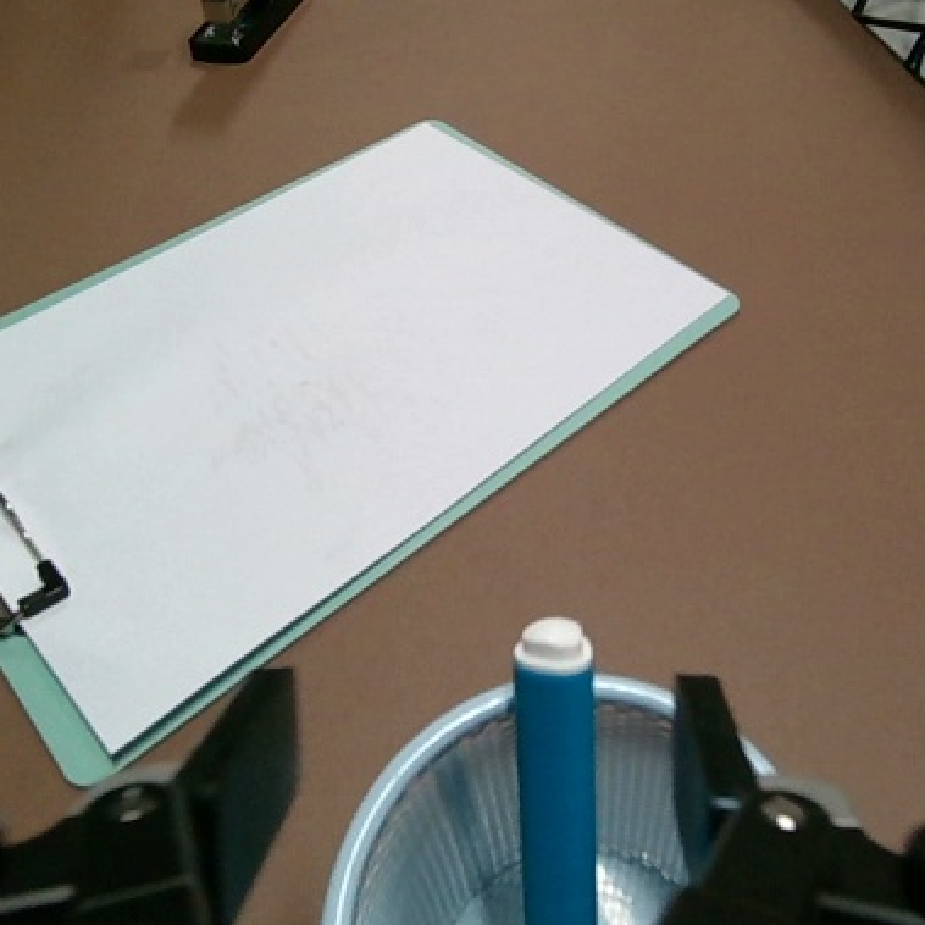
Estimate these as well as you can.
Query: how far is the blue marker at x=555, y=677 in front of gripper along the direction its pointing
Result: 0.2 inches
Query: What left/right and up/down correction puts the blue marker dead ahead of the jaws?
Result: 0.4 inches right; 0.2 inches up
